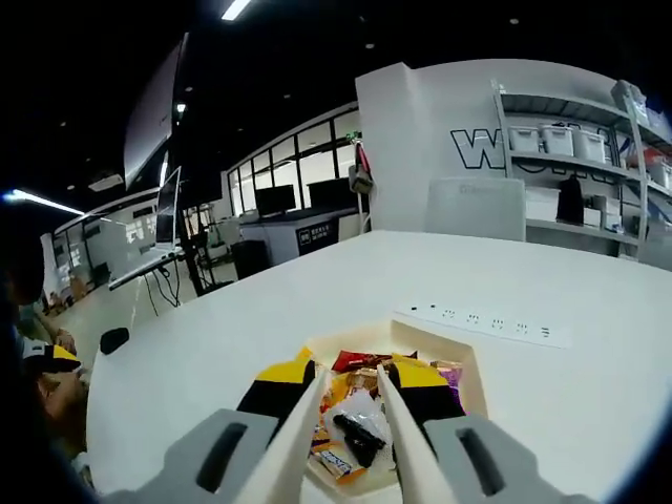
<question>Tell me which of the white power strip at (482, 320) and the tray at (467, 383) is more distant from the lens.</question>
<answer>The white power strip.</answer>
<question>For this image, determine the depth of the spot at (457, 419).</question>
<answer>Approximately 2.1 inches.</answer>
<question>Is the spot at (331, 321) further away from the camera than the spot at (311, 153)? Reply YES or NO.</question>
<answer>NO.</answer>
<question>What's the spatial distance between the white power strip at (482, 320) and the tray at (467, 383)?</question>
<answer>Approximately 6.3 inches.</answer>
<question>Looking at this photo, what's the depth of the spot at (198, 308)?</question>
<answer>Approximately 17.3 inches.</answer>
